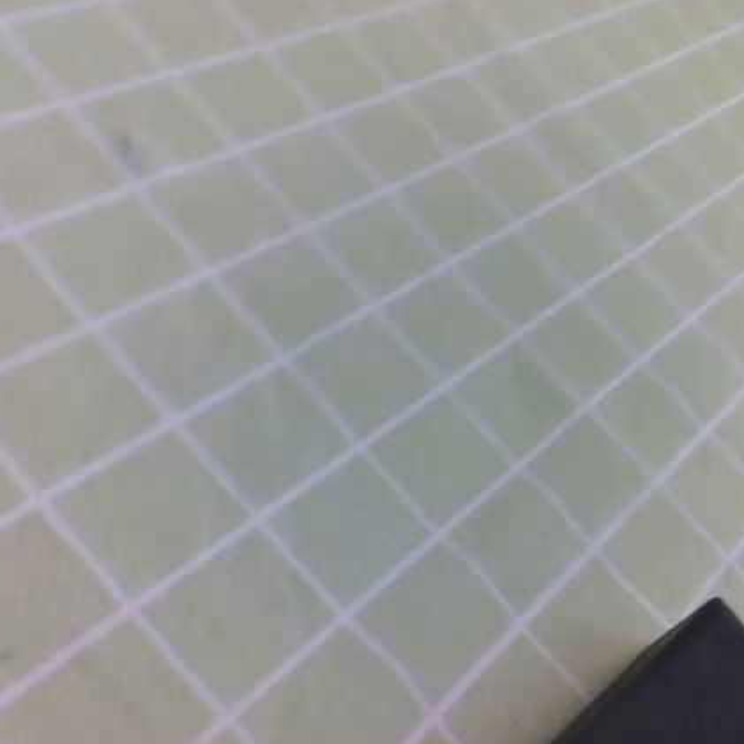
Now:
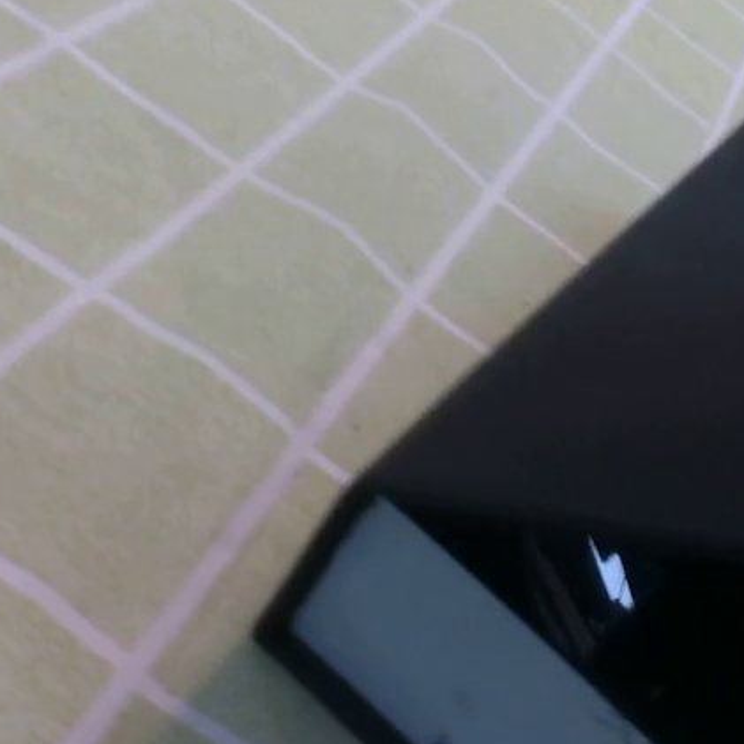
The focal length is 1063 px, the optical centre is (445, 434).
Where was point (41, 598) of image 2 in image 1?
out of view
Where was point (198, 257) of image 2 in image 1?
[303, 679]
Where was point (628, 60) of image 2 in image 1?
[670, 486]
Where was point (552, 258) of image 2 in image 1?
[551, 675]
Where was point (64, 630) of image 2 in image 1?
out of view
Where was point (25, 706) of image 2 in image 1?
out of view
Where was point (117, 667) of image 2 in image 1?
out of view
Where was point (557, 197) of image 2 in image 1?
[571, 619]
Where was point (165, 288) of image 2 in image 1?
[277, 705]
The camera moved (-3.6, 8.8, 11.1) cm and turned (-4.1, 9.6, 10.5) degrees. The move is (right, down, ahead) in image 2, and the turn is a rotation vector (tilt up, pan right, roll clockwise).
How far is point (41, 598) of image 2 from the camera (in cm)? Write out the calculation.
In image 1: out of view, so can't triangulate
Depth by eye ≈ 13.3 cm
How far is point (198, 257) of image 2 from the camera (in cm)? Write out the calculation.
In image 1: (303, 679)
Lens distortion: small
Without the rotation = (303, 679) rotated by (4.1, -9.6, -10.5) degrees = (162, 646)
Shift in y = 646 − 257 = 389 px
Pixels from centre = 646 − 434 = 212 px
Depth = (focal length × move down − pixels from centre × move ahead) / shift = (1063 × 8.8 − 212 × 11.1) / 389 = (9354.4 − 2353.2) / 389 = 7001.2 / 389 = 18.0 cm
